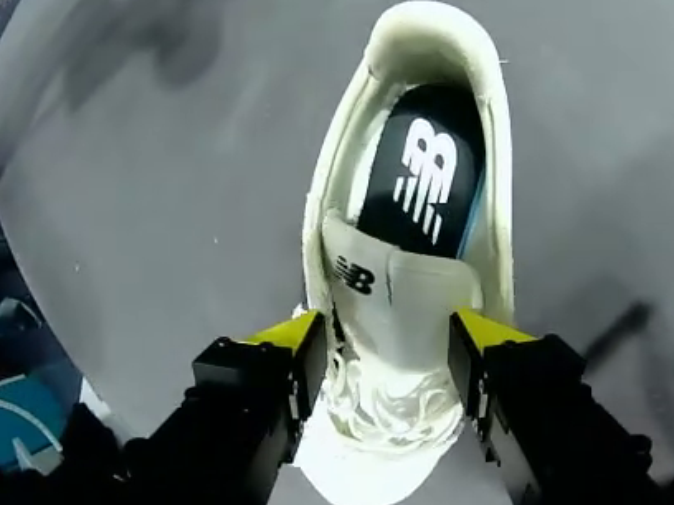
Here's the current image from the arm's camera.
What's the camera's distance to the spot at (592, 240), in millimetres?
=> About 184 mm.
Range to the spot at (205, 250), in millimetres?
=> About 247 mm.
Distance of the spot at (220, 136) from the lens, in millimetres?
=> About 236 mm.
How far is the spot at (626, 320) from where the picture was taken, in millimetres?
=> About 182 mm.
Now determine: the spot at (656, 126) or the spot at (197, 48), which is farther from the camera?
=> The spot at (197, 48).
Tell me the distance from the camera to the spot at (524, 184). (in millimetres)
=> About 192 mm.
